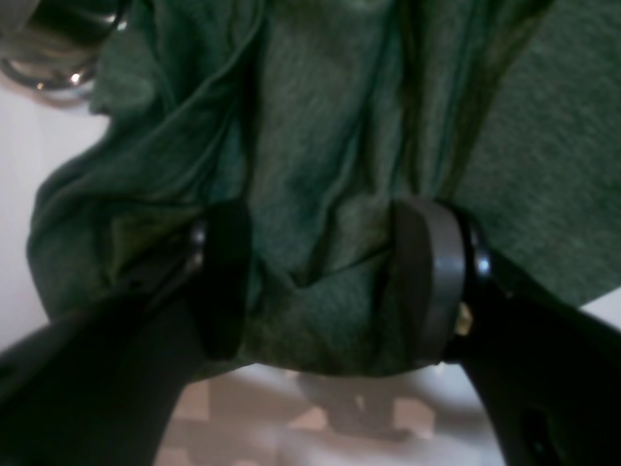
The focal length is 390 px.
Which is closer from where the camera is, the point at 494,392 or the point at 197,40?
the point at 494,392

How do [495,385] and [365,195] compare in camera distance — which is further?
[365,195]

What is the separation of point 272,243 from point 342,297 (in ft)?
0.08

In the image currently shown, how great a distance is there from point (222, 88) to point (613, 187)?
0.11m

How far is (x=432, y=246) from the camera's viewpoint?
0.08 m

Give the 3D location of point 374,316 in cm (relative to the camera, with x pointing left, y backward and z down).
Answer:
(-1.8, -10.7, 2.4)

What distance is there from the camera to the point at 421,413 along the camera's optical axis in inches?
4.97

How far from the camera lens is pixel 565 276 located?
98 mm

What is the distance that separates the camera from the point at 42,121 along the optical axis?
0.16 meters

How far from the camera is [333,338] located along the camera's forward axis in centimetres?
10.6

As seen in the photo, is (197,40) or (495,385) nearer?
(495,385)

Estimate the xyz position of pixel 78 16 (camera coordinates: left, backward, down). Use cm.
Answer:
(7.1, -12.3, -6.6)

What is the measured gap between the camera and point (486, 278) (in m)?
0.08

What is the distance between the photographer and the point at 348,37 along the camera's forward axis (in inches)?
4.05

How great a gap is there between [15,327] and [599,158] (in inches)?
8.82

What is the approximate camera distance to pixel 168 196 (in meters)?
0.12

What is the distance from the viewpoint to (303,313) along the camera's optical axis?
108 mm

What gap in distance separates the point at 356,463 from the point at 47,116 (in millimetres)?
177

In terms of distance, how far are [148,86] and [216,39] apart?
25 mm

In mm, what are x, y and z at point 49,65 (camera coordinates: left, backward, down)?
(87, -135, -56)

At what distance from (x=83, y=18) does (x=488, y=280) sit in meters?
0.14
